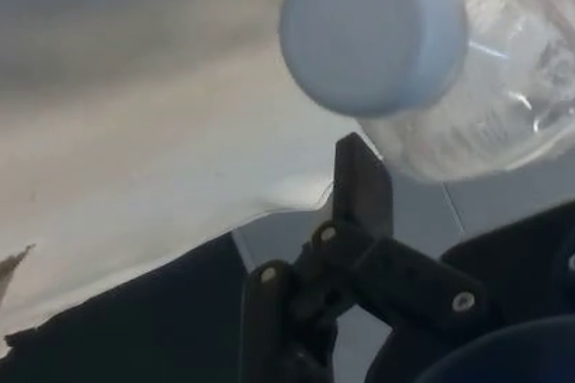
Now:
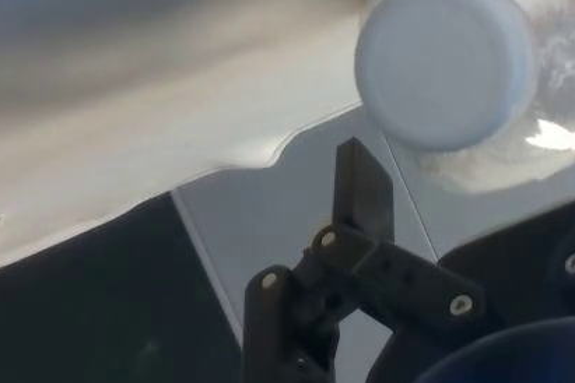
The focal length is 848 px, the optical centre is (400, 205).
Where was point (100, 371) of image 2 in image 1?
out of view
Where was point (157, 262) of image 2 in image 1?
[220, 310]
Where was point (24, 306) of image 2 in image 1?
[90, 351]
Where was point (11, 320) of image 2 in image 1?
[77, 364]
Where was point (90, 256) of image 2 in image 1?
[155, 303]
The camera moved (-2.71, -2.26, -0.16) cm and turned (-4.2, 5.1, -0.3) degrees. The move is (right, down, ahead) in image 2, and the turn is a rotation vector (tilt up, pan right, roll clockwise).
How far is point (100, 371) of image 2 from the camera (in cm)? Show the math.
In image 1: out of view, so can't triangulate
Depth by eye ~ 121.2 cm
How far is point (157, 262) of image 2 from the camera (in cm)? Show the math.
In image 1: (220, 310)
Lens distortion: small
With the camera's turn undone = (220, 310) rotated by (4.2, -5.1, 0.3) degrees = (140, 248)
Shift in x = 140 - 157 = -17 px
Pixels from centre = 140 - 400 = -260 px
Depth = (focal length * move right - pixels from centre * move ahead) / shift = (848 * (-2.71) - (-260) * (-0.16)) / (-17) = (-2298.08 - 41.6) / (-17) = -2339.68 / (-17) = 137.6 cm
